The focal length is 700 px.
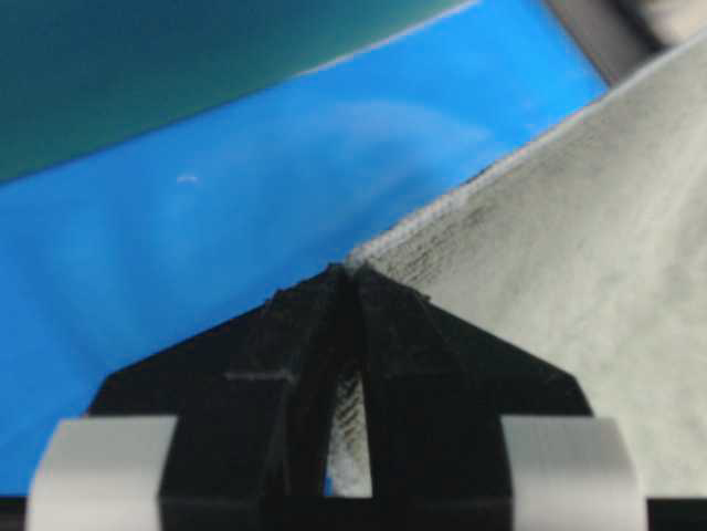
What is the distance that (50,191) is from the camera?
45.2cm

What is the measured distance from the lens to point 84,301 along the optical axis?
0.437 metres

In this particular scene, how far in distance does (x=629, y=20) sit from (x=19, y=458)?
777 mm

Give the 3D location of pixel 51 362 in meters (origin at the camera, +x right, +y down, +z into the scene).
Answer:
(-0.172, 0.060, 0.416)

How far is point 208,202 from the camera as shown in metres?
0.497

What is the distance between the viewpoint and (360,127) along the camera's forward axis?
1.910ft

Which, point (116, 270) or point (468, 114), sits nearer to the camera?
point (116, 270)

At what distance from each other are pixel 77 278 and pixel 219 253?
0.310ft

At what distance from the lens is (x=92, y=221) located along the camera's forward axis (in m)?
0.457

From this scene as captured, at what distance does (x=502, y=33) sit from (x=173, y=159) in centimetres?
37.6

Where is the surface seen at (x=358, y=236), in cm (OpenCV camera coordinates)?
(1.4, -1.9, 54.2)

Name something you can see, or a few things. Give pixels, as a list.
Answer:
- large towel [574,277]

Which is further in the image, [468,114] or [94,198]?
[468,114]

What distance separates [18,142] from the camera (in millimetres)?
435

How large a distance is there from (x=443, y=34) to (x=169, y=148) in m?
0.309

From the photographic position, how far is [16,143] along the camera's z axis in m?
0.434

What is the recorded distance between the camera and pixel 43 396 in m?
0.407
